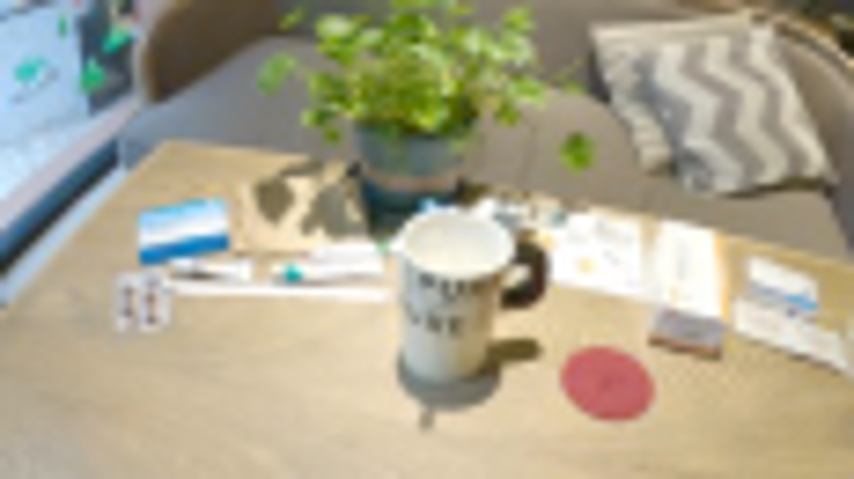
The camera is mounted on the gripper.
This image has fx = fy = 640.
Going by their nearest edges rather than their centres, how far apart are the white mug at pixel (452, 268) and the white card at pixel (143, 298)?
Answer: 240 mm.
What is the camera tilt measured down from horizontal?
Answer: 37 deg.
